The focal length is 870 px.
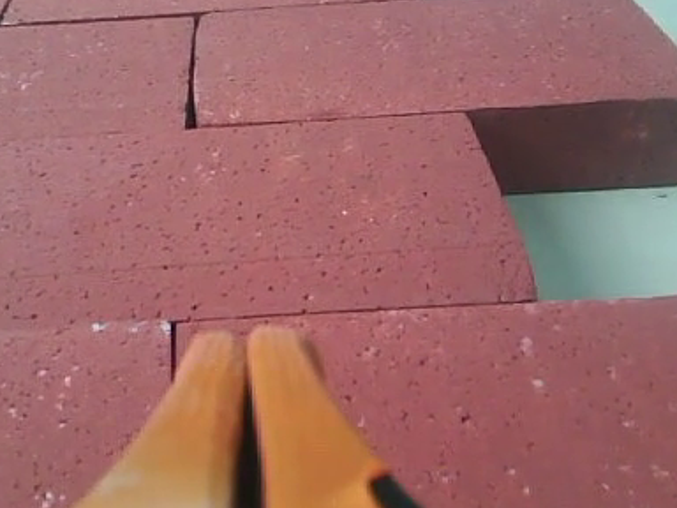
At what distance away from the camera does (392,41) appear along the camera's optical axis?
1.458 ft

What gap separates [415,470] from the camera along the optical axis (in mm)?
244

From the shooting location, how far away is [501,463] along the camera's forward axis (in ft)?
0.81

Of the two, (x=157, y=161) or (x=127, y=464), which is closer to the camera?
(x=127, y=464)

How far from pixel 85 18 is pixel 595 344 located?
330mm

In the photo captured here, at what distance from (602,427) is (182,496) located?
198 millimetres

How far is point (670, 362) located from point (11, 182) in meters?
0.25

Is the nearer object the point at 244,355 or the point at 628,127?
the point at 244,355

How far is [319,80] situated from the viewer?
0.42 m

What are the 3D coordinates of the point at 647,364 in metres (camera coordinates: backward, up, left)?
(-0.271, -0.031, -0.090)

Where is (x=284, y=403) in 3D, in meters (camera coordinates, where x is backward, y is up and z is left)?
(-0.096, -0.016, 0.006)

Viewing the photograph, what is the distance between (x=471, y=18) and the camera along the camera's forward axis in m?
0.46

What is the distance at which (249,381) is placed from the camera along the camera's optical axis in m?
0.10

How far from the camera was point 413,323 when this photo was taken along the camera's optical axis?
0.28 metres

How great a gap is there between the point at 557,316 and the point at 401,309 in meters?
0.05

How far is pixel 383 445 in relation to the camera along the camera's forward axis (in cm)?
25.0

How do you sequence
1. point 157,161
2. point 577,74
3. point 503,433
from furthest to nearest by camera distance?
point 577,74 > point 157,161 > point 503,433
